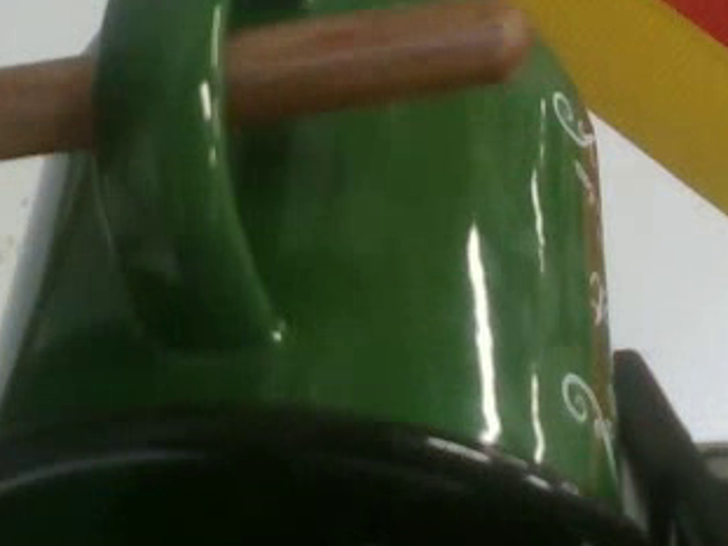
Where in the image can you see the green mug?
[366,244]

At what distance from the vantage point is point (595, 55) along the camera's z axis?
0.911 meters

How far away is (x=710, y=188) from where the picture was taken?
93.0 centimetres

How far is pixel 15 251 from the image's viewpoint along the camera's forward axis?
457 millimetres

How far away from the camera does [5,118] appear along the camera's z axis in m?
0.125

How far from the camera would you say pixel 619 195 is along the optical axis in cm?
59.2

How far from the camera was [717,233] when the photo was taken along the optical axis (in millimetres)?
606

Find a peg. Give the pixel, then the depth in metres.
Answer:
[340, 69], 0.126 metres
